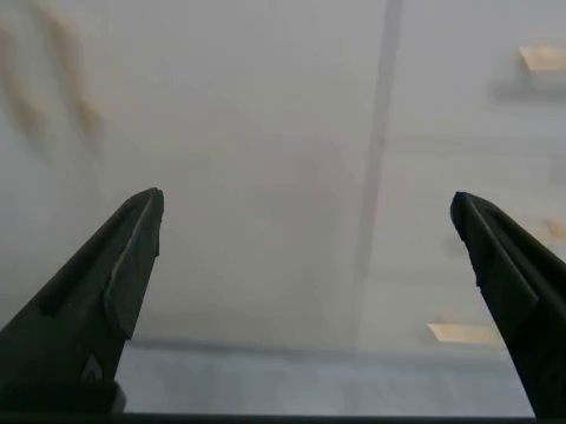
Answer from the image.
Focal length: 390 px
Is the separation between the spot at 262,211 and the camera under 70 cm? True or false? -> True
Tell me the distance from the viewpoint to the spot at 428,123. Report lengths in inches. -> The depth is 16.9 in.
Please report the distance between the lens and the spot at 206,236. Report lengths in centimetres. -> The depth is 55.5 cm.
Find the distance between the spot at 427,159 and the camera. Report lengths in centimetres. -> About 45.6 cm.
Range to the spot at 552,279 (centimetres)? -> The camera is 8.9 cm from the spot at 552,279.
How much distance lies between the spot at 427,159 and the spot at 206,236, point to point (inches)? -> ~12.3 in
